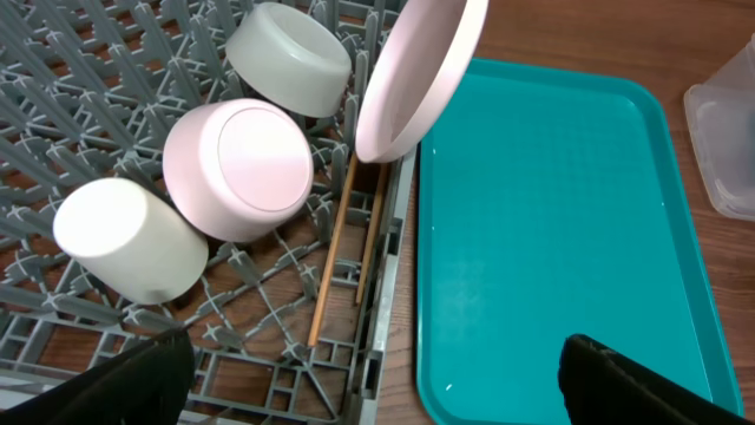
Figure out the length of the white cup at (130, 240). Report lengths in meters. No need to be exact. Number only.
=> 0.10
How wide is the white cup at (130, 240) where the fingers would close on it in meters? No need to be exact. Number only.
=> 0.06
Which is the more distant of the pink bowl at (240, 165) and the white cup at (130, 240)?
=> pink bowl
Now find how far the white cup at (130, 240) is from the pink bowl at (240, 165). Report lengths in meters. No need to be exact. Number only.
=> 0.08
